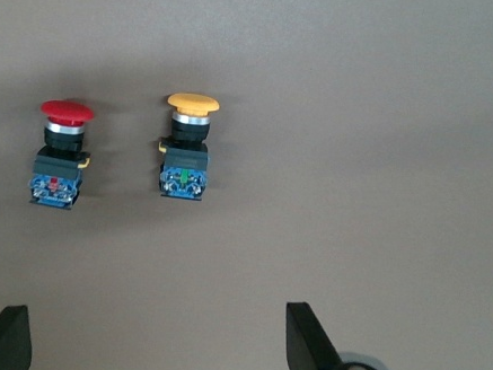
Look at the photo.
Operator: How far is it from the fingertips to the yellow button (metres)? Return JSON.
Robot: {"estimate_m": 0.186}
